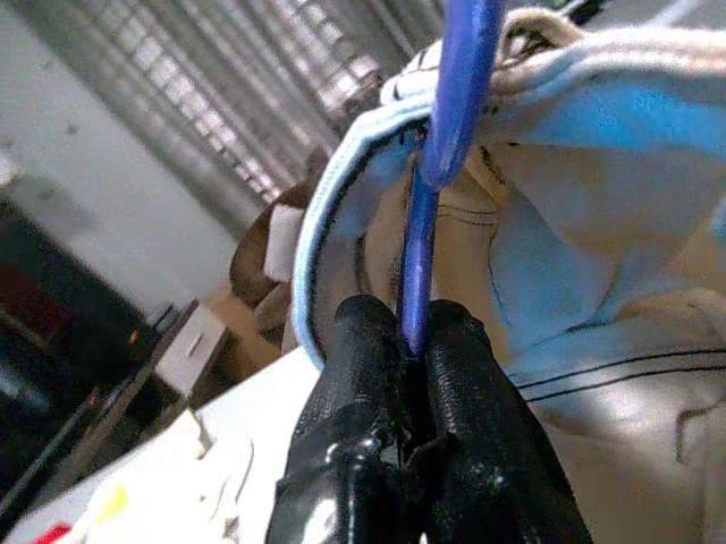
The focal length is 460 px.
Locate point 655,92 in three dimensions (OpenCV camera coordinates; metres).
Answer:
(0.042, -0.025, 0.066)

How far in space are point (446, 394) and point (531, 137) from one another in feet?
0.15

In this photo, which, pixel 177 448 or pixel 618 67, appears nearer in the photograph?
pixel 618 67

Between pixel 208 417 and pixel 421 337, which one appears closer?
pixel 421 337

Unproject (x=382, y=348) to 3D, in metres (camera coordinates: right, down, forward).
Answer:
(0.003, 0.013, 0.074)

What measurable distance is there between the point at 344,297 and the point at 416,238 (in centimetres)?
2.7

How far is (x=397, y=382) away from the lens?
6.8 centimetres

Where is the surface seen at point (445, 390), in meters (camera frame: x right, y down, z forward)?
(0.012, 0.018, 0.067)

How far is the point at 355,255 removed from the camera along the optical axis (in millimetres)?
102

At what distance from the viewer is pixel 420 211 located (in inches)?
3.28

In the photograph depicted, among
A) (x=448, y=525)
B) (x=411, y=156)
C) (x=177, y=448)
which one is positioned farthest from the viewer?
(x=177, y=448)

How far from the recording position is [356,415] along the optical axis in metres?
0.06

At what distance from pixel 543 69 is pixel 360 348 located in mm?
51

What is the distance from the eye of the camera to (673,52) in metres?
0.06

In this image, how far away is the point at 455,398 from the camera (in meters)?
0.07

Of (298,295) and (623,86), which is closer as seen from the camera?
(623,86)

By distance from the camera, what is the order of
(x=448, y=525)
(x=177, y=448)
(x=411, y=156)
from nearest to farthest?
1. (x=448, y=525)
2. (x=411, y=156)
3. (x=177, y=448)

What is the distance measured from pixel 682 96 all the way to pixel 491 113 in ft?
0.09

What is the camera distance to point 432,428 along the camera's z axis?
0.218 ft

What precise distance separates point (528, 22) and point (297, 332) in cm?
7.2

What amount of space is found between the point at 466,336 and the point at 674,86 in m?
0.05

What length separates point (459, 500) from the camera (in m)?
0.06

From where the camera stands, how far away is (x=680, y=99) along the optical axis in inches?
2.58
